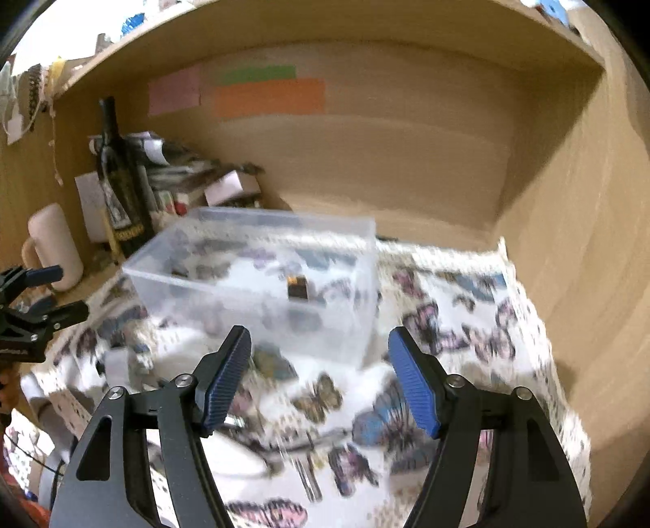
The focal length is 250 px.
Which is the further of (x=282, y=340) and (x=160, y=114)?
(x=160, y=114)

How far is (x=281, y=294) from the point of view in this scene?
0.976ft

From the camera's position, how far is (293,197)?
1.432 feet

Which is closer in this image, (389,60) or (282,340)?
(282,340)

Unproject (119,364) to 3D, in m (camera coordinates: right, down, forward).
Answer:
(-0.181, 0.087, 0.161)

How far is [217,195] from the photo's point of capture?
37.7 cm

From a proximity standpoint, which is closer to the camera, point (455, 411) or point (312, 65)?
point (455, 411)

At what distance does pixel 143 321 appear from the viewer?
9.59 inches

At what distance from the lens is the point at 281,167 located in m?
0.409

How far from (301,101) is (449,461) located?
0.434 meters

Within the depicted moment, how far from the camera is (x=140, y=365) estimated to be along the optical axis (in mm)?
185

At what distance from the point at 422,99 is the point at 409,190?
6.11 inches

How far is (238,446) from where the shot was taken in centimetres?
13.9

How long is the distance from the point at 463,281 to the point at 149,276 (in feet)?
1.281

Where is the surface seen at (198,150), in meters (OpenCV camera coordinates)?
(-0.235, -0.234, 0.413)

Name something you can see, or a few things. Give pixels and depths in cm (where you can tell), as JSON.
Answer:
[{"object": "clear plastic box", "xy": [260, 280]}, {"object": "butterfly-print cloth", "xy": [447, 325], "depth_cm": 25.5}]

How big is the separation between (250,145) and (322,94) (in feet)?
0.510

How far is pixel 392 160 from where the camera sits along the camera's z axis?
0.361 metres
